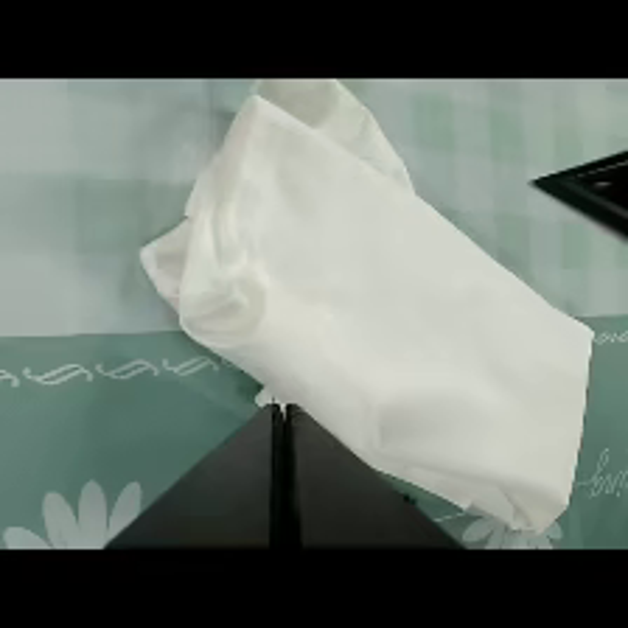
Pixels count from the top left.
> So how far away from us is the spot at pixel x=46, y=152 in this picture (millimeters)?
318 millimeters.
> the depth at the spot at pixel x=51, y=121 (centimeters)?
32.0 centimeters.
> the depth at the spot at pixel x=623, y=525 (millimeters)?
557 millimeters.
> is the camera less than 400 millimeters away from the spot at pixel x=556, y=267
No.
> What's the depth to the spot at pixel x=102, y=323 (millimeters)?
329 millimeters.
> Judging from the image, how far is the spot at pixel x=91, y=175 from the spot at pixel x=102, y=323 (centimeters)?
7.3 centimeters.
